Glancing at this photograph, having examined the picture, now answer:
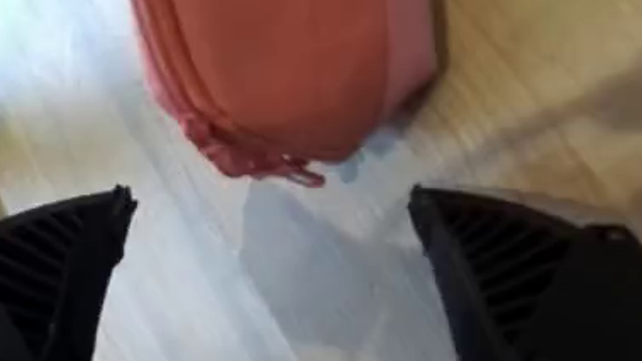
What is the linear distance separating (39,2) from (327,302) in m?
0.220

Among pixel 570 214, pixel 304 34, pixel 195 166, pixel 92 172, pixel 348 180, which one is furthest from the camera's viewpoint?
pixel 92 172

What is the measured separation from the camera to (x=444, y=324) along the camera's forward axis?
0.229m

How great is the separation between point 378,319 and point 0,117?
250 millimetres

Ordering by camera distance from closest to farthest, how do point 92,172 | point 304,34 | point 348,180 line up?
point 304,34 → point 348,180 → point 92,172

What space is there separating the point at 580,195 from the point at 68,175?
0.247 metres

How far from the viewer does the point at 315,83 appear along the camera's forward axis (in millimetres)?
181

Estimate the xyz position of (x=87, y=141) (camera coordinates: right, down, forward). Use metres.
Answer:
(-0.121, -0.020, 0.312)

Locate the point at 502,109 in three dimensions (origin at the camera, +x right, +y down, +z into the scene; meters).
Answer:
(0.060, -0.024, 0.211)

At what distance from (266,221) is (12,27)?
0.638ft

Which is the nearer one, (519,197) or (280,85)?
(280,85)

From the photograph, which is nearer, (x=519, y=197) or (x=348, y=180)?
(x=519, y=197)

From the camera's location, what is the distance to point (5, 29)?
1.097 ft

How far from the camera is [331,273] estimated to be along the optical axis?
250mm

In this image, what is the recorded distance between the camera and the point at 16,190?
34.7 cm

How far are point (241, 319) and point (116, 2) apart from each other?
0.162 metres

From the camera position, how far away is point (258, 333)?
10.69 inches

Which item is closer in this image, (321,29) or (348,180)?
(321,29)

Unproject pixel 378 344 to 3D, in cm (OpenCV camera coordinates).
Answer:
(2.2, 6.3, 24.4)

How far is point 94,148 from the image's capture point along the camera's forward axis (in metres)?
0.310

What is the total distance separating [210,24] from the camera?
0.164 m

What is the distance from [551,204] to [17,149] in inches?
11.12

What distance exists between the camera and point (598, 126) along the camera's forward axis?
198 mm
